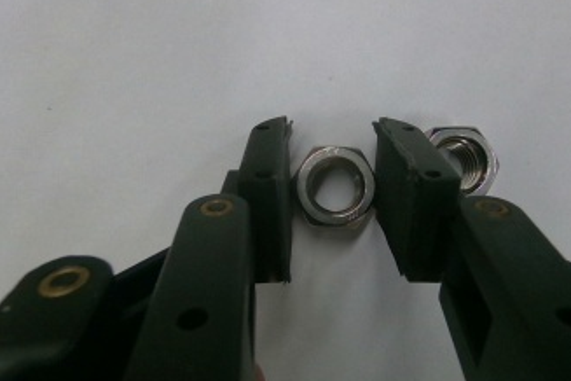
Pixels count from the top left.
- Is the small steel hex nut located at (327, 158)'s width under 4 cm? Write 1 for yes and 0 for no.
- 1
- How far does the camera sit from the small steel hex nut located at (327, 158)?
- Roughly 3.5 in
